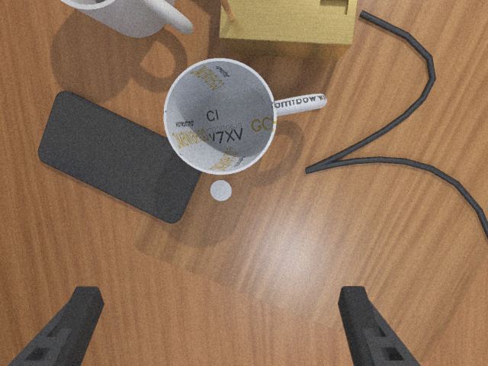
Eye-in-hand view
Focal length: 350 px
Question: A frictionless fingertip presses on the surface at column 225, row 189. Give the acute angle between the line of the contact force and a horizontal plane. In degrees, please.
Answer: 90°

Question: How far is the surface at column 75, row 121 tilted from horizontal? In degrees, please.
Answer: 0°

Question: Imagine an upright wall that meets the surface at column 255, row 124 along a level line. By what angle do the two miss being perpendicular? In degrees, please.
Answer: 0°

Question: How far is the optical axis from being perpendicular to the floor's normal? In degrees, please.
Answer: 78°

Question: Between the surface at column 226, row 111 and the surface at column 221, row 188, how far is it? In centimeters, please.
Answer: 7 centimetres

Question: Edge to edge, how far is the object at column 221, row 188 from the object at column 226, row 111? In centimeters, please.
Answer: 3 centimetres

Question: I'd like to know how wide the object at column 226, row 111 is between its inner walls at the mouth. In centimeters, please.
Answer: 7 centimetres

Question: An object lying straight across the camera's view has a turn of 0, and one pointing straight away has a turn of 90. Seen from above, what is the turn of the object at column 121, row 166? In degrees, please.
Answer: 25°

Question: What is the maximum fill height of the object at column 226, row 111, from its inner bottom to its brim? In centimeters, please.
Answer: 9 centimetres

